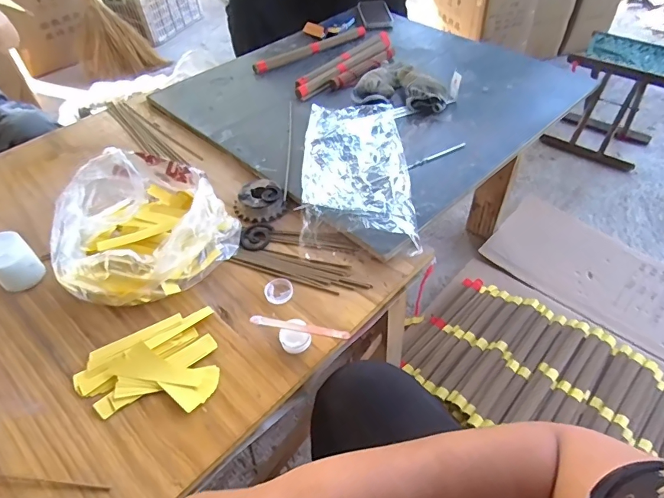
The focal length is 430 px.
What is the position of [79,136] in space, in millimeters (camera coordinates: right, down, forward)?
(-496, -221, 864)

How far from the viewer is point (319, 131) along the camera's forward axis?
30.32 inches

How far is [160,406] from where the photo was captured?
48.6cm

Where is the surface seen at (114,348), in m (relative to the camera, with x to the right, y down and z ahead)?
(-0.262, 0.119, 0.528)

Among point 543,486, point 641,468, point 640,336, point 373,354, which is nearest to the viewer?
point 641,468

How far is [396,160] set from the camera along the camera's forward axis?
2.333ft

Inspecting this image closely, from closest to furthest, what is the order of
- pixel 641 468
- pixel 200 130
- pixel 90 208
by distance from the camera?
pixel 641 468
pixel 90 208
pixel 200 130

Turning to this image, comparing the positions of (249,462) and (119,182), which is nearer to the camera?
(119,182)

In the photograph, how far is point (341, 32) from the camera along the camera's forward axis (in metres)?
1.09

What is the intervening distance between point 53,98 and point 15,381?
5.413 feet

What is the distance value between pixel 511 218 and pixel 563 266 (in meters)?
0.18

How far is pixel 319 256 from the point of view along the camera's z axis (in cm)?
62.3

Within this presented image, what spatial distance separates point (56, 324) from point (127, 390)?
15.2 centimetres

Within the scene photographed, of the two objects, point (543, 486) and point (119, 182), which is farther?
point (119, 182)

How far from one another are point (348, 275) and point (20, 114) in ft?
2.52

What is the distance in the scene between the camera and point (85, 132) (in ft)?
2.86

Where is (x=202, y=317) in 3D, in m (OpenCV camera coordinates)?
(-0.166, 0.088, 0.563)

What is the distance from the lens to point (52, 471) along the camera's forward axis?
0.44 meters

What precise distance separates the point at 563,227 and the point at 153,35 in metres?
2.01

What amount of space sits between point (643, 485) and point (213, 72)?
103.0cm

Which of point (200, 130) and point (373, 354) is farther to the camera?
point (200, 130)

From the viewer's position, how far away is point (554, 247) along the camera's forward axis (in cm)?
111.4

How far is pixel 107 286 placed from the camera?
0.54 meters
